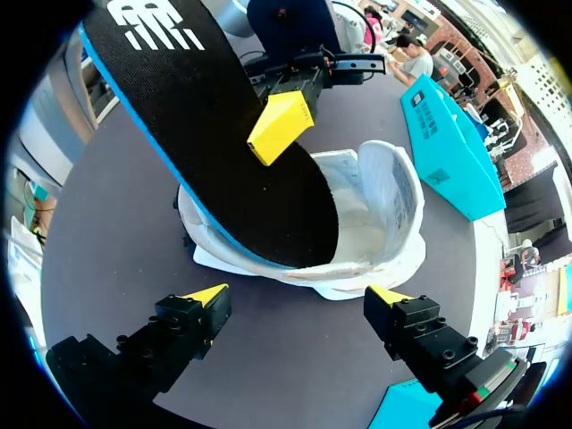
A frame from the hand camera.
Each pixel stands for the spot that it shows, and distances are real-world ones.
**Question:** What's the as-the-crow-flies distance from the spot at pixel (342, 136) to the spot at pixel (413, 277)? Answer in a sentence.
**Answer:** A straight line from the spot at pixel (342, 136) to the spot at pixel (413, 277) would be 27.0 centimeters long.

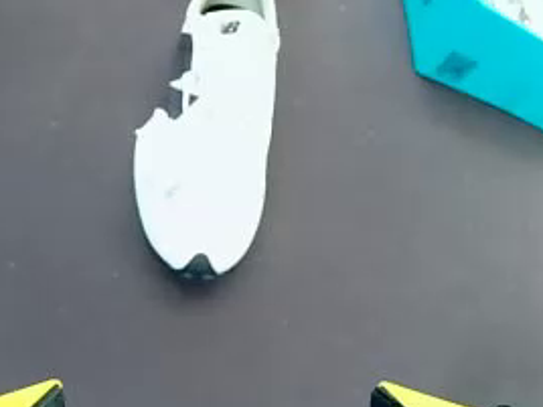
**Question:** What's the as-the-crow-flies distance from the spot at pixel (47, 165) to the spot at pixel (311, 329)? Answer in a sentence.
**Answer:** A straight line from the spot at pixel (47, 165) to the spot at pixel (311, 329) would be 27.1 centimeters long.

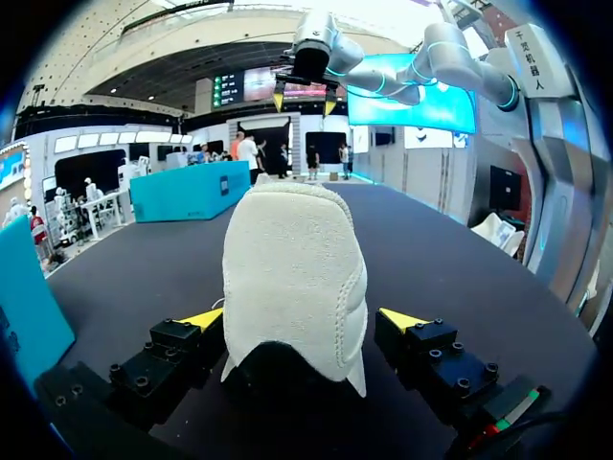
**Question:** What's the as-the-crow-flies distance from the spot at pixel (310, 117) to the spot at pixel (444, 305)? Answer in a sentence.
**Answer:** A straight line from the spot at pixel (310, 117) to the spot at pixel (444, 305) would be 654.5 centimeters long.

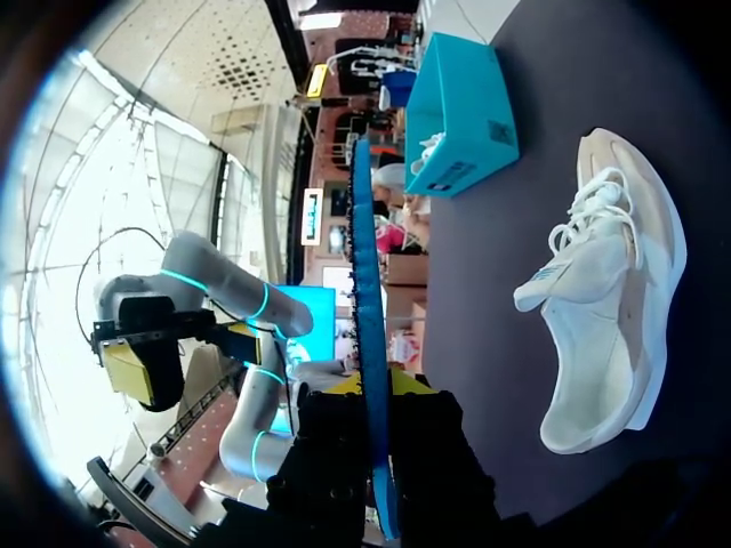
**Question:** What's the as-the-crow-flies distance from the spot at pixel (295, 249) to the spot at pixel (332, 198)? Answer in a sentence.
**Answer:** A straight line from the spot at pixel (295, 249) to the spot at pixel (332, 198) would be 184.0 centimeters long.

